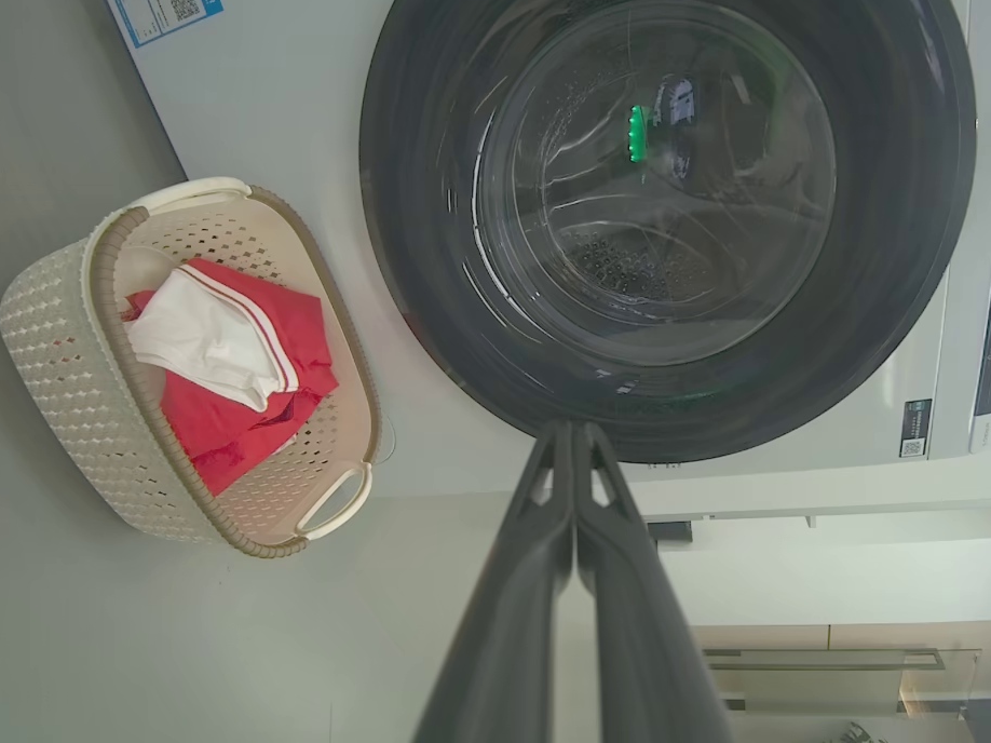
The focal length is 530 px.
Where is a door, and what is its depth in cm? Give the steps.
Position in the image: (432, 237)
Endpoints: (365, 214), (963, 214)
Span in pixels = 963 - 365 = 598 px
Physical span ~ 47.1 cm
Depth = focal length * physical span / span in pixels = 530 * 47.1 / 598 = 41.7 cm
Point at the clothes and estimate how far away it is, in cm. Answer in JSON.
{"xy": [249, 396], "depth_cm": 44.3}
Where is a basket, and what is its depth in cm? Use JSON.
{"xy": [65, 364], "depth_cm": 33.5}
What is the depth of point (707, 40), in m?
0.410
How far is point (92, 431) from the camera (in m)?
0.366
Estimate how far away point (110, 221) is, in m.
0.319
